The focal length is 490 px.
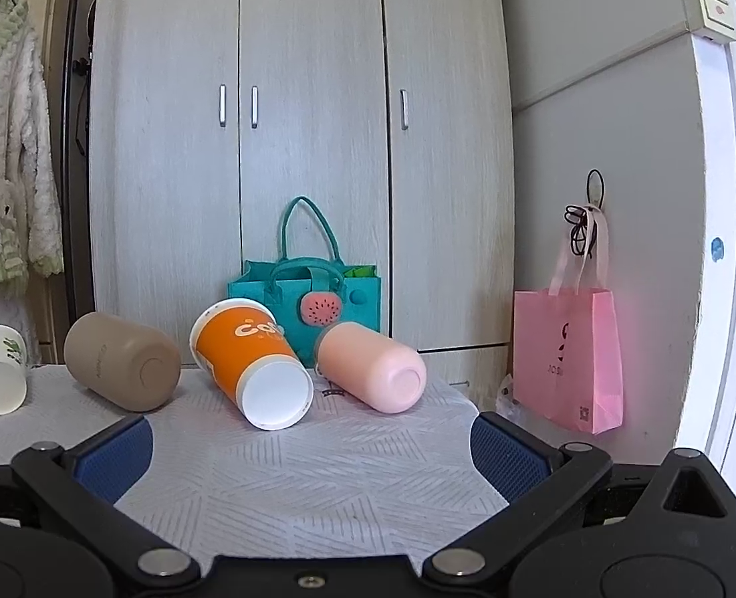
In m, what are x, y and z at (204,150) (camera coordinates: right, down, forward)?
(-0.360, -0.335, 1.035)

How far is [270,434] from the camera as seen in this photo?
14.25 inches

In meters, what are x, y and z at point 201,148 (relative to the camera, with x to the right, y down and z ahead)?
(-0.366, -0.340, 1.033)

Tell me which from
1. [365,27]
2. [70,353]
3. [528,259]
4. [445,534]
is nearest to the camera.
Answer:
[445,534]

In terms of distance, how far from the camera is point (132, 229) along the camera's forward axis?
101.7 cm

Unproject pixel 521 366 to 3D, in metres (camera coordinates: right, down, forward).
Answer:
(0.348, 0.149, 1.082)

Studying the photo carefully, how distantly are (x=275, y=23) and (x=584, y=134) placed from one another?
745 millimetres

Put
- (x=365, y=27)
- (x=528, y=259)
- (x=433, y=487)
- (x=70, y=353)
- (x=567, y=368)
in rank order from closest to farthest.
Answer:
1. (x=433, y=487)
2. (x=70, y=353)
3. (x=567, y=368)
4. (x=365, y=27)
5. (x=528, y=259)

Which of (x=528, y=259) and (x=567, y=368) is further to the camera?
(x=528, y=259)

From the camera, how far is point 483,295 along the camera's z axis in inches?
50.20

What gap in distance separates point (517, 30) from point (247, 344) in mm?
1223

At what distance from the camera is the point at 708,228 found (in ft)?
2.10

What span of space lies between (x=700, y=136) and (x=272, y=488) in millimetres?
769

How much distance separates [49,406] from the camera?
1.205 feet

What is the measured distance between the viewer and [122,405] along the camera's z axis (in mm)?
367

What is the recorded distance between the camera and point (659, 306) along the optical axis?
751 millimetres

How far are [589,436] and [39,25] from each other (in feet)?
5.37

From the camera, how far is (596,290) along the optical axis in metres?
0.84

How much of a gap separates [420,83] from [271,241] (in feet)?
1.75

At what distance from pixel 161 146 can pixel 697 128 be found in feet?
3.47

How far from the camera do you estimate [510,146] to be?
1236 mm

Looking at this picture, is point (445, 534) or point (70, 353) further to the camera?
point (70, 353)

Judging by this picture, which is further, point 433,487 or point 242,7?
point 242,7
